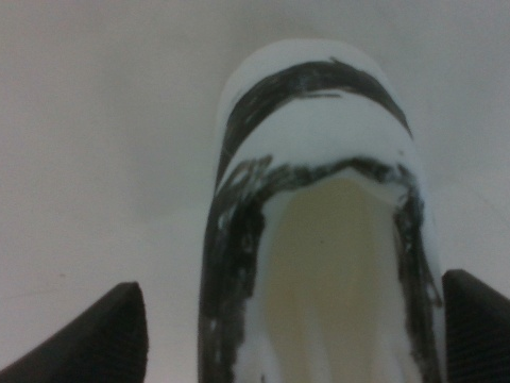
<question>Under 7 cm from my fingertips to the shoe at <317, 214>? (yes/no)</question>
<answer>Yes</answer>
